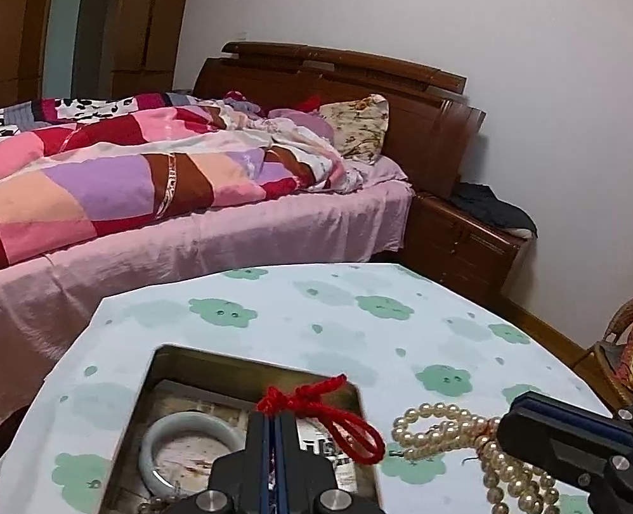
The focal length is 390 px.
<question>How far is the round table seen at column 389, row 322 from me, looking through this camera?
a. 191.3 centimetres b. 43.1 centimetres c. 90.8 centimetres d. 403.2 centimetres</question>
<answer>b</answer>
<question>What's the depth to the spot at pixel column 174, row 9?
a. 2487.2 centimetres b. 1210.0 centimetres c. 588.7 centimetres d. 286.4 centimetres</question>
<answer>d</answer>
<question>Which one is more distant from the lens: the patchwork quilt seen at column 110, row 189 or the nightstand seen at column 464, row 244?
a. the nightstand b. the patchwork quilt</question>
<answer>a</answer>
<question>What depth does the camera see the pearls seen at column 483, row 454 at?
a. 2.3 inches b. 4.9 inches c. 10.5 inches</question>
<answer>b</answer>
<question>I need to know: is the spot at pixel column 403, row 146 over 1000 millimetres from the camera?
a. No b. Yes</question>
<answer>b</answer>
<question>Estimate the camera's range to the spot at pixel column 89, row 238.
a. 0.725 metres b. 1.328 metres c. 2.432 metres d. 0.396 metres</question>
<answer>a</answer>
